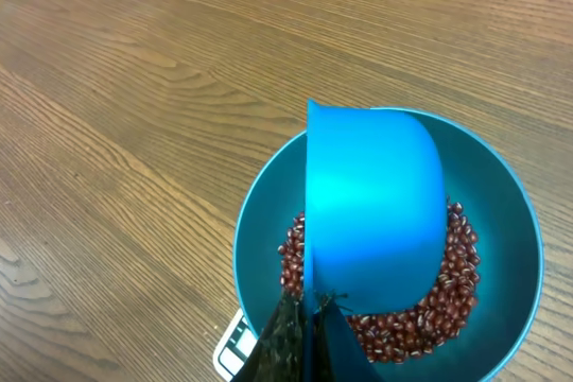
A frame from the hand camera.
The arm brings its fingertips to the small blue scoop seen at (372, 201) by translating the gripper 0.7 in right, 1.0 in up and 0.9 in forward.
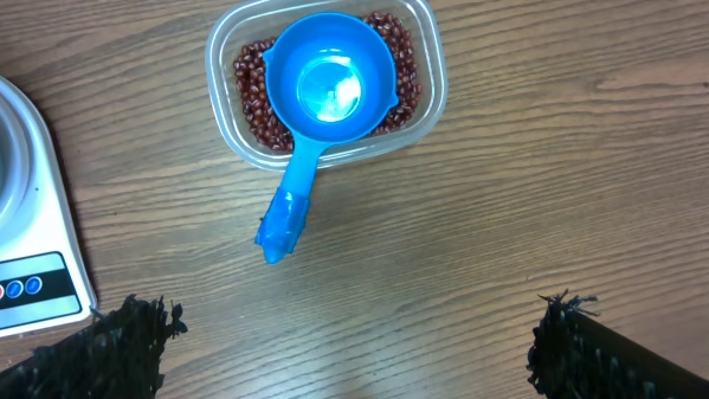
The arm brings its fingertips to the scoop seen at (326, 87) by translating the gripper 1.0 in left, 0.6 in up and 9.1 in forward.
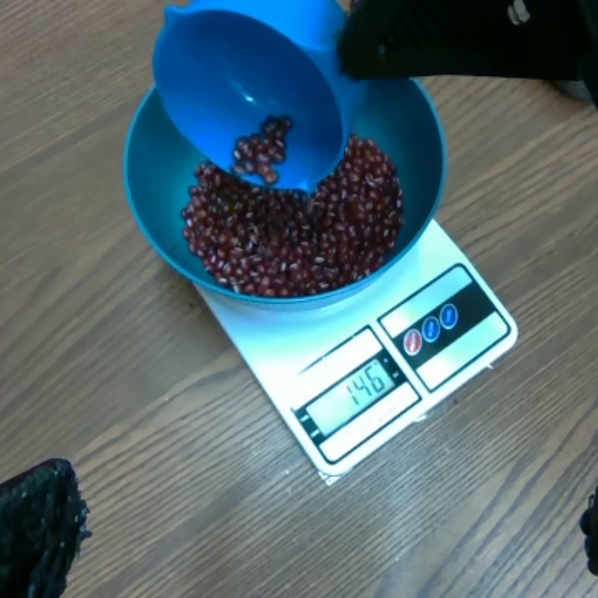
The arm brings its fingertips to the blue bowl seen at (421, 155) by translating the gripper 1.7 in right, 0.4 in up and 9.6 in forward.
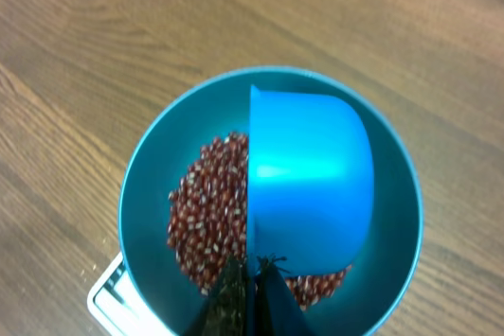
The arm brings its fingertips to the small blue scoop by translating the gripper 0.7 in right, 0.8 in up and 0.8 in forward.
